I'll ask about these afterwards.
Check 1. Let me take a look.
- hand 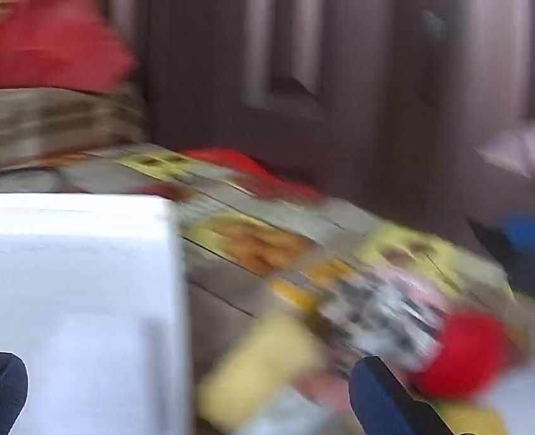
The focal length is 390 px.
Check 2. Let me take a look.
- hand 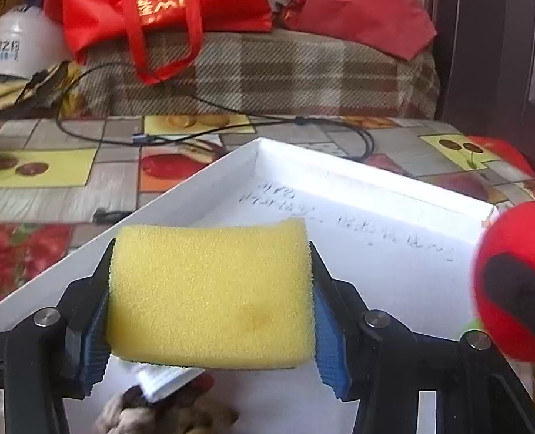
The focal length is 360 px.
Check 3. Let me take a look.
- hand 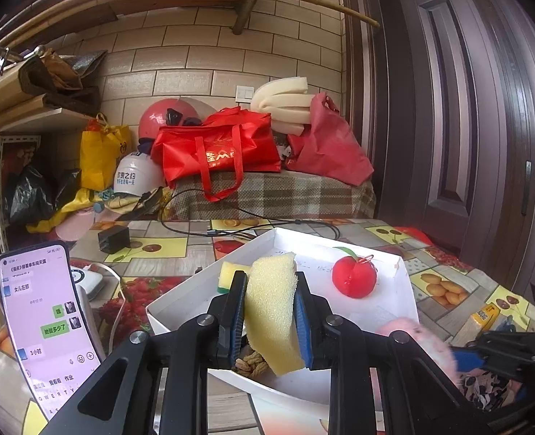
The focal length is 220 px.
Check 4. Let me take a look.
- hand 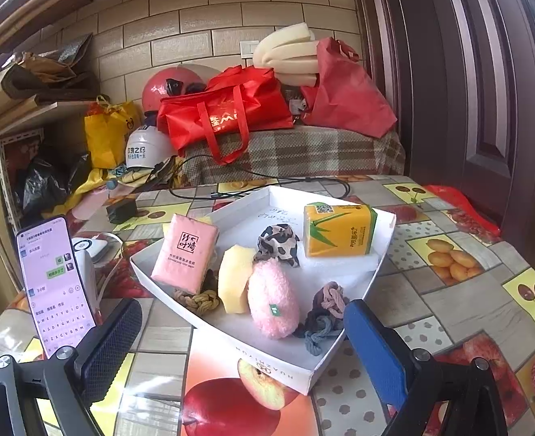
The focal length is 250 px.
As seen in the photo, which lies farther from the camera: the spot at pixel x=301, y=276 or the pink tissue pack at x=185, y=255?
The spot at pixel x=301, y=276

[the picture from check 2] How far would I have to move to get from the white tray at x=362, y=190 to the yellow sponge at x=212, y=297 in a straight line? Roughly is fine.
26 cm

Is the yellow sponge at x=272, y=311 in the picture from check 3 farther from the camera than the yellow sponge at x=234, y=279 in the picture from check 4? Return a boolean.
False

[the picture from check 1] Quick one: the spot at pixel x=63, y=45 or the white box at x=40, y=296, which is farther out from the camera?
The spot at pixel x=63, y=45

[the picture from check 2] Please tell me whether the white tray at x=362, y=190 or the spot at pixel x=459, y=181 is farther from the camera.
The spot at pixel x=459, y=181

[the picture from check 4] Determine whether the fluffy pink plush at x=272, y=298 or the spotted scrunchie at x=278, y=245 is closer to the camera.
The fluffy pink plush

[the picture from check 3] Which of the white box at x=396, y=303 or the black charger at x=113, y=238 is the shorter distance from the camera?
The white box

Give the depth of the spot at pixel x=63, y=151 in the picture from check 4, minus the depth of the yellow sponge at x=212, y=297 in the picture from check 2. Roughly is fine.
68 cm

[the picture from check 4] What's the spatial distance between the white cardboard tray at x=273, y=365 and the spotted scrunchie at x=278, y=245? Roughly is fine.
16 cm

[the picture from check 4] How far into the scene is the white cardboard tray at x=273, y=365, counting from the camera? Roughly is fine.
15 cm

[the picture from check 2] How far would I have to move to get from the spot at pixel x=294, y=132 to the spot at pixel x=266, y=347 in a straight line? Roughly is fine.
45 cm

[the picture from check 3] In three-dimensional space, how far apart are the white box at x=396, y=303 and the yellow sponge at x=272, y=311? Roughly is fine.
26 cm

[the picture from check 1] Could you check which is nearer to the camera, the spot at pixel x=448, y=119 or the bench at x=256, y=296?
The bench at x=256, y=296

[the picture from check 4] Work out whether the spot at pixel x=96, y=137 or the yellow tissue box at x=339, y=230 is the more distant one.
The spot at pixel x=96, y=137

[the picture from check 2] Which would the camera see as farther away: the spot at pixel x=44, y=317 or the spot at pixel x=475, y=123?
The spot at pixel x=475, y=123

